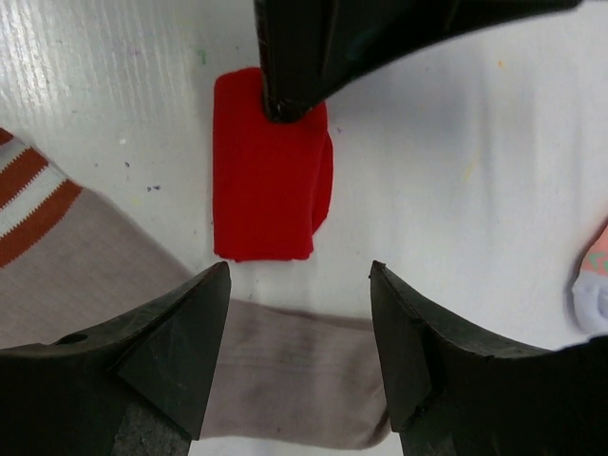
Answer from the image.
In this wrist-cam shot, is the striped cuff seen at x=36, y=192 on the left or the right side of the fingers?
The answer is left.
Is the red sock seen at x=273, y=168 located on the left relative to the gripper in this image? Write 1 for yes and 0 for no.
1
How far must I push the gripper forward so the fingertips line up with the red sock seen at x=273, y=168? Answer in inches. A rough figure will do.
About 2 in, forward only.
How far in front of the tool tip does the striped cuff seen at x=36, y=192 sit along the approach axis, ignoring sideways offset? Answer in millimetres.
33 mm in the pointing direction.
